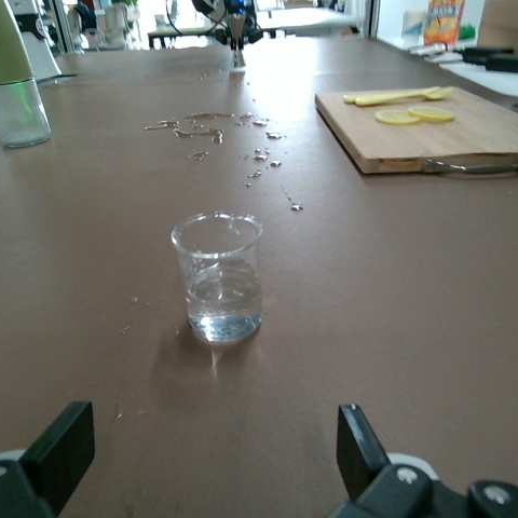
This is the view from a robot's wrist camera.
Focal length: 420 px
distance, fingertips to the cup located at (226, 312) (millimeters): 79
